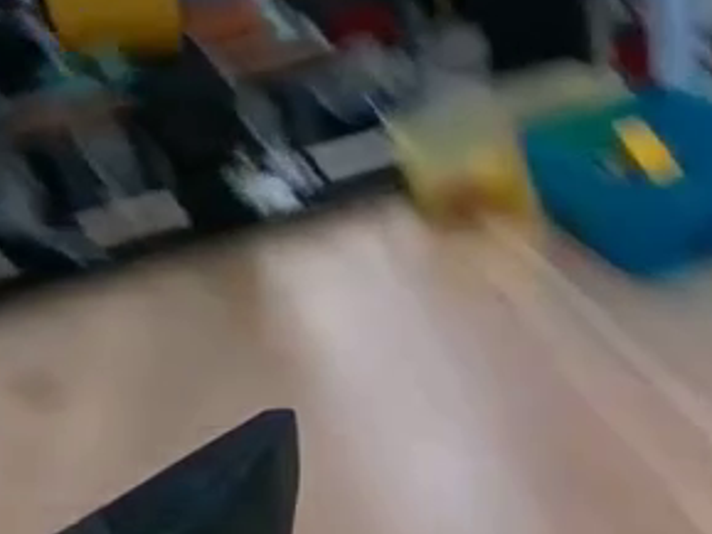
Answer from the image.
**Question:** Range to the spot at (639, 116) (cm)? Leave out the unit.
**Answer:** 62.3

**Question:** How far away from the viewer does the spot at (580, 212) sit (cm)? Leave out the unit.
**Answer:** 52.8

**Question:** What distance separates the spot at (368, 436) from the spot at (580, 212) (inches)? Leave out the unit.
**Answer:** 8.9

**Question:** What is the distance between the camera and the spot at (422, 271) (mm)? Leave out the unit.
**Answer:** 578

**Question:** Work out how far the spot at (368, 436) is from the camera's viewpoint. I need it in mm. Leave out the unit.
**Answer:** 407

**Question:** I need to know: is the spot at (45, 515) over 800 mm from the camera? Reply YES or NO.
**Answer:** NO

